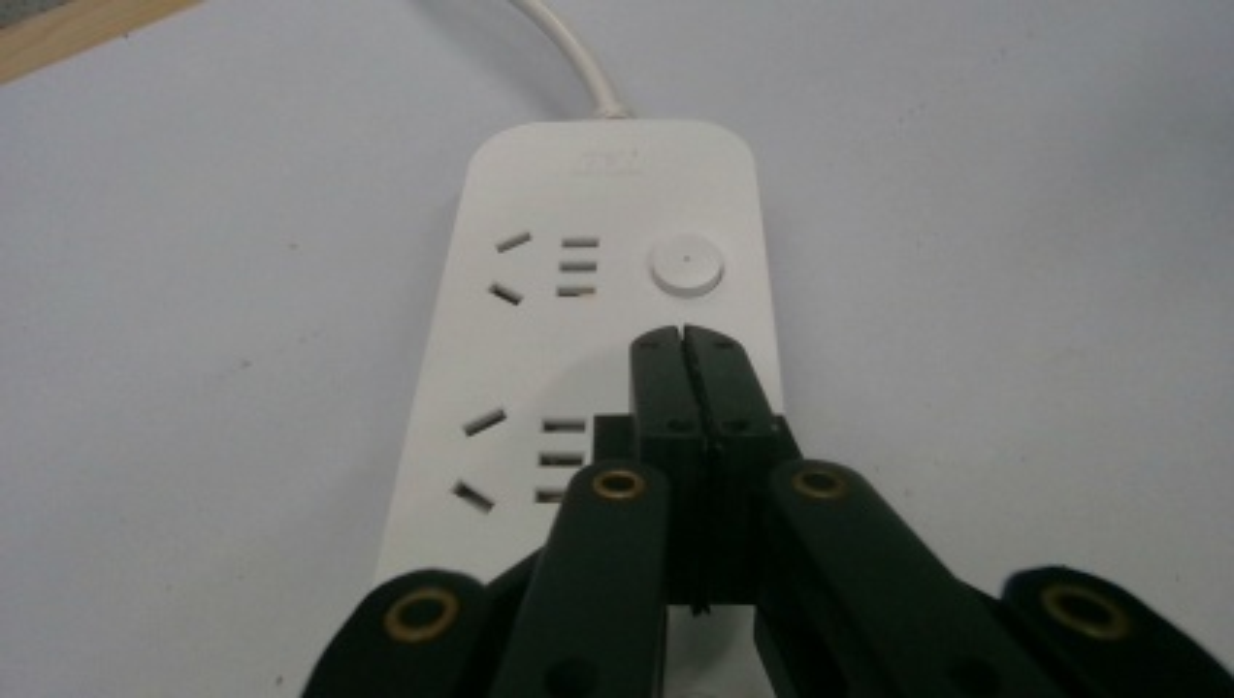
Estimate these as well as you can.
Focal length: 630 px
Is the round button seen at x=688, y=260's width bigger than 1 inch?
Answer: No.
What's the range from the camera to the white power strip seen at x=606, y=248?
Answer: 5.2 inches.
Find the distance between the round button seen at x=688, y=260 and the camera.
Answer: 5.0 inches.
